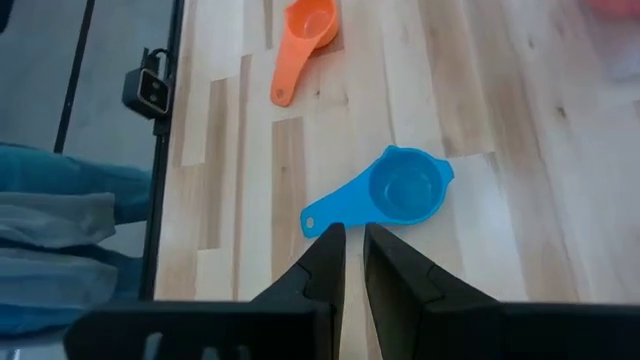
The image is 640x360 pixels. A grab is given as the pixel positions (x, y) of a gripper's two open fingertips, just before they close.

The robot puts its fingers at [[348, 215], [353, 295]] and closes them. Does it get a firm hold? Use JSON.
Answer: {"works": false, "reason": "finger_hits_object"}

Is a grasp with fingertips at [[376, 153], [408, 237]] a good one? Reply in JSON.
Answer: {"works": true}

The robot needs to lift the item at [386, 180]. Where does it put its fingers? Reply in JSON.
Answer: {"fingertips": [[371, 160], [407, 240]]}

